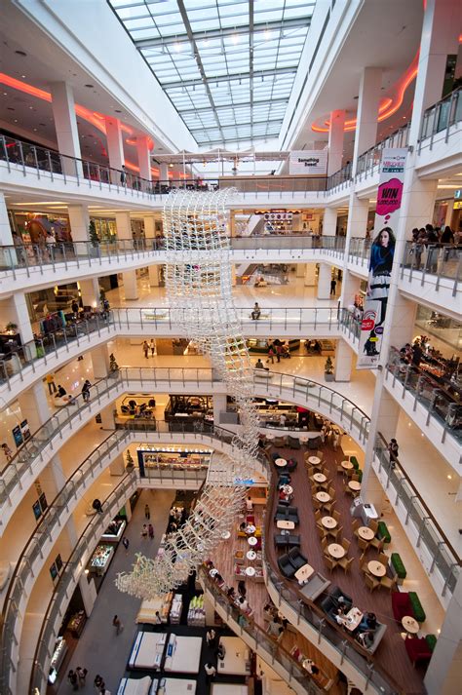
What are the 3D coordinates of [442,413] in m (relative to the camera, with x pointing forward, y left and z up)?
(7.07, -3.93, -1.23)

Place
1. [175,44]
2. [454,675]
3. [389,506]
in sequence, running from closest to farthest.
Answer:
[454,675]
[389,506]
[175,44]

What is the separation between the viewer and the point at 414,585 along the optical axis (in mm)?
9359

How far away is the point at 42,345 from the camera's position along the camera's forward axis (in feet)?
38.0

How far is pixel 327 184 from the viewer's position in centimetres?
1947

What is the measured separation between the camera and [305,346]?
2070cm

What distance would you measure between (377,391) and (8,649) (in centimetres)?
1050

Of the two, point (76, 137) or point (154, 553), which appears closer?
point (76, 137)

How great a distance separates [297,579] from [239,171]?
28261 millimetres

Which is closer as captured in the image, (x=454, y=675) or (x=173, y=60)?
(x=454, y=675)

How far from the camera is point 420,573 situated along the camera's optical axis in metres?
9.79

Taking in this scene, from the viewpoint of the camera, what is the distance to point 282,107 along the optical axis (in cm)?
2742

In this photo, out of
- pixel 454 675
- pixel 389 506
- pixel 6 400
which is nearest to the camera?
pixel 454 675

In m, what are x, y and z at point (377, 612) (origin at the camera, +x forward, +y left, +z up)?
(8.90, -3.42, -6.19)

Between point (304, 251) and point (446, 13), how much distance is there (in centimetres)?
1190

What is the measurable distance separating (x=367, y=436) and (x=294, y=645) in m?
6.08

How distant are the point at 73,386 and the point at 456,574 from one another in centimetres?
1529

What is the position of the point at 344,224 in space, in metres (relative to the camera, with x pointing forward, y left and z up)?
(30.34, -9.04, 9.78)

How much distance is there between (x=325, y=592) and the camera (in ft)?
30.5

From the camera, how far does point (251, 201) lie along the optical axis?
19812mm

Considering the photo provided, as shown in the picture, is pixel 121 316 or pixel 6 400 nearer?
pixel 6 400

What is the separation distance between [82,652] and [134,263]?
1498cm

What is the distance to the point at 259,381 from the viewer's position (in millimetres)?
16250
